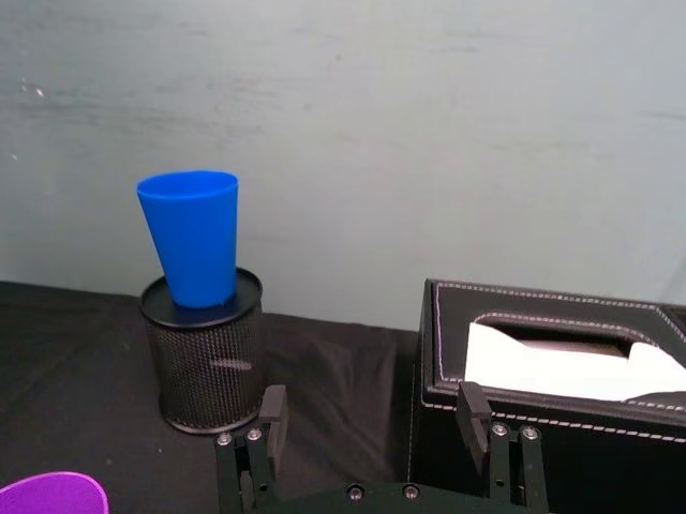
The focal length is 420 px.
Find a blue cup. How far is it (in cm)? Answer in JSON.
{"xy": [189, 206], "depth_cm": 24.6}
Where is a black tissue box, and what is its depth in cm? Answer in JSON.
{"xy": [613, 454], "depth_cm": 22.3}
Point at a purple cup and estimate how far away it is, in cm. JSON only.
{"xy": [60, 492], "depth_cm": 19.1}
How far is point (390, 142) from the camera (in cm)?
64.6
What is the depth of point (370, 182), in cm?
67.7
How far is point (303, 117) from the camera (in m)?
0.648
